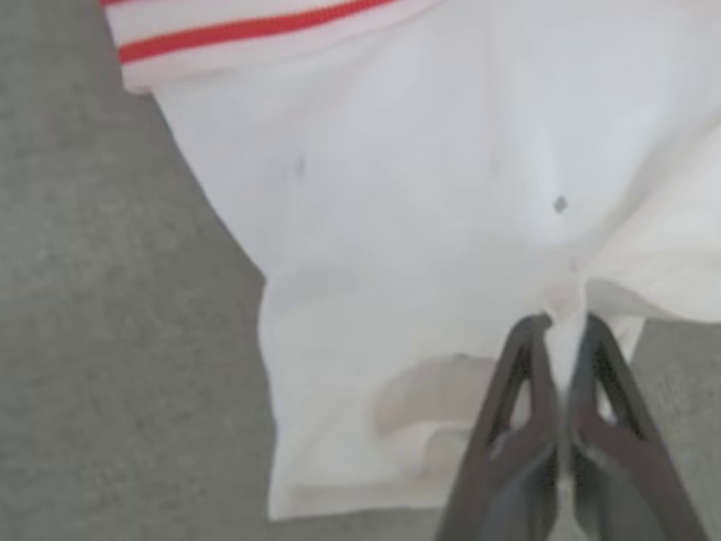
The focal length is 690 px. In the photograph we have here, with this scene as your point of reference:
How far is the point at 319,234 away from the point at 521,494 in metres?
0.079

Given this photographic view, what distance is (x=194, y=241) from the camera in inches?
6.12

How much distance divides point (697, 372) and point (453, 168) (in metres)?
0.077

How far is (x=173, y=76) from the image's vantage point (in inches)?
5.60

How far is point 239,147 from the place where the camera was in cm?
14.5

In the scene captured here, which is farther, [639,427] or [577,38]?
[577,38]

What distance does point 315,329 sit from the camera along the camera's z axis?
0.140m

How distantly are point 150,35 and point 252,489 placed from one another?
0.094 meters

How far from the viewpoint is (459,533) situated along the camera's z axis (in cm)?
6.6

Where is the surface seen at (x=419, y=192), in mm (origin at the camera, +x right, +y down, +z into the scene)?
(11, -15, 135)

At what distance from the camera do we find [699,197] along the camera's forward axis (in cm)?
12.3

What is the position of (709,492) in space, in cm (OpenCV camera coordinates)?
(8.4, 5.6, 15.5)

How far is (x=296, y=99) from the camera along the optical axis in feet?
0.459

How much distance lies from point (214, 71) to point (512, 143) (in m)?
0.058

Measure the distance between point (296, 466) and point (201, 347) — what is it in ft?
0.103

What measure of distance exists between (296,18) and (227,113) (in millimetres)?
23

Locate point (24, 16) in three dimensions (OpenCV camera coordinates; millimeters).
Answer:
(-66, -51, 157)

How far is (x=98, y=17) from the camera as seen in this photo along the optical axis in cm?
15.5

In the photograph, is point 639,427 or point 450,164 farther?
point 450,164

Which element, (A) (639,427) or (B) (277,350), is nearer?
(A) (639,427)

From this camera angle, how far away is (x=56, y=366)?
158 mm
